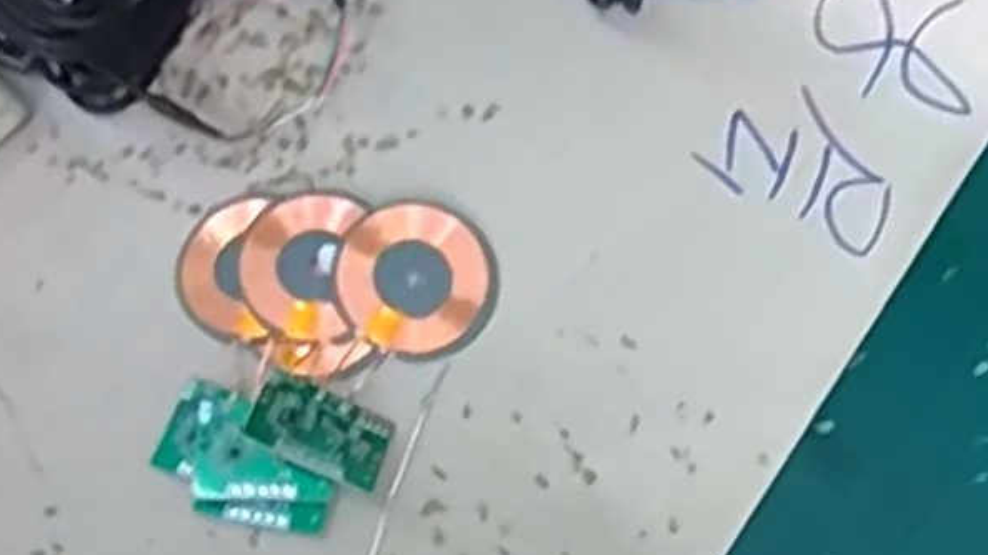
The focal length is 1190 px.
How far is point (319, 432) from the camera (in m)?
0.289
